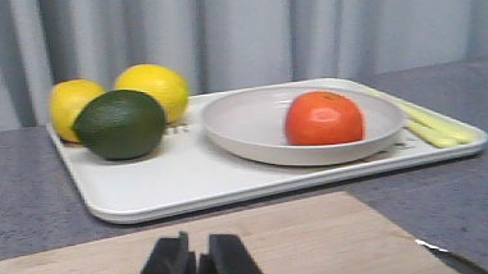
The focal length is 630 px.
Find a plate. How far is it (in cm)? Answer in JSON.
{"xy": [242, 122], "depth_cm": 68.5}
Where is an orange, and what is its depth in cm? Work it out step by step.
Location: (322, 118)
Opposite edges: (286, 118), (363, 118)
Size in the image = 363 - 286 = 77 px
Actual size ≈ 6.6 cm
Depth = focal length · actual size / size in the image = 630 · 6.6 / 77 = 54.0 cm
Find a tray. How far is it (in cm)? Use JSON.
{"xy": [188, 176], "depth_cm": 55.2}
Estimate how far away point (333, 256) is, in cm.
38.9
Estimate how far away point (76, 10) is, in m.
0.713
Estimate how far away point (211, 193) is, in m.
0.487
